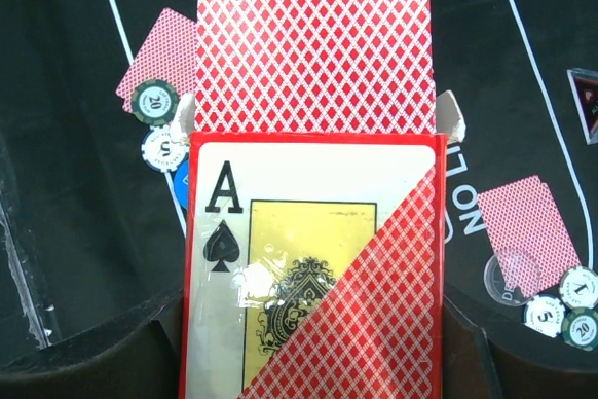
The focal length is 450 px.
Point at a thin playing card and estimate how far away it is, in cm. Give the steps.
Position in the image: (315, 64)
Opposite edges: (198, 52), (431, 52)
Span in pixels = 431 - 198 = 233 px
Real span: about 6.1 cm
Depth = focal length * real span / span in pixels = 450 * 6.1 / 233 = 11.8 cm
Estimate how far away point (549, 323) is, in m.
0.39
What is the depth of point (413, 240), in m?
0.11
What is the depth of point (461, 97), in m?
0.40
